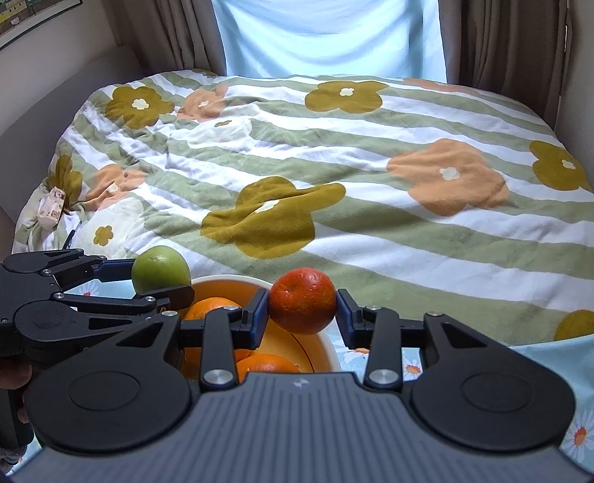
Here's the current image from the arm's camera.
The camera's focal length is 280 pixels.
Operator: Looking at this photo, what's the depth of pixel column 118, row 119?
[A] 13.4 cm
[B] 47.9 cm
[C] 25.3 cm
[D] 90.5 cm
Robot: [D]
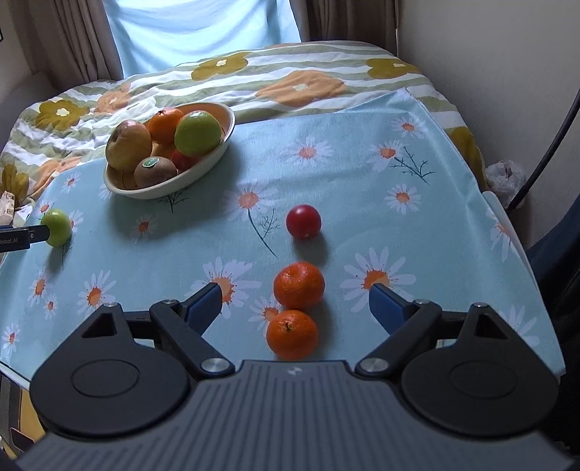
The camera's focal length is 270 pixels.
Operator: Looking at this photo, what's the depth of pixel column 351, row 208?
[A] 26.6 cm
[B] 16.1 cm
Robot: [A]
